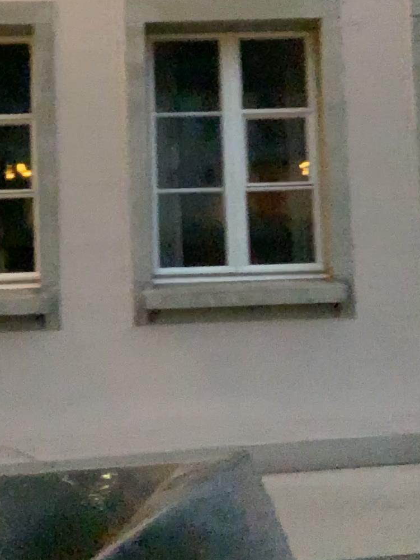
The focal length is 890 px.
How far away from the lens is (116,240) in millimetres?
4320

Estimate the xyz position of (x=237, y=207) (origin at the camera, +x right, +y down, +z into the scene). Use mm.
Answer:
(145, -372, 4602)

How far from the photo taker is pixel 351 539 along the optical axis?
3.36 metres

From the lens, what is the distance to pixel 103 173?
431 centimetres

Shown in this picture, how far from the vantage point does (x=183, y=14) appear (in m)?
4.37

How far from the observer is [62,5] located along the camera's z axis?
4294 mm

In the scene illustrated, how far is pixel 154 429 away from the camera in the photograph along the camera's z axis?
437 cm

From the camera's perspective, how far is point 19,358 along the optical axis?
14.2 feet

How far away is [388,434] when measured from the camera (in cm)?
443

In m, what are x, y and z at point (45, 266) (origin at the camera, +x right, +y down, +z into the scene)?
(-0.80, -0.07, 4.36)

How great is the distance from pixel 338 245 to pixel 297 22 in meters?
1.17

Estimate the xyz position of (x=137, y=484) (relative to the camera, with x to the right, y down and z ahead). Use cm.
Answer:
(-13, 36, 165)

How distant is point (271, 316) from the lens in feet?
14.5
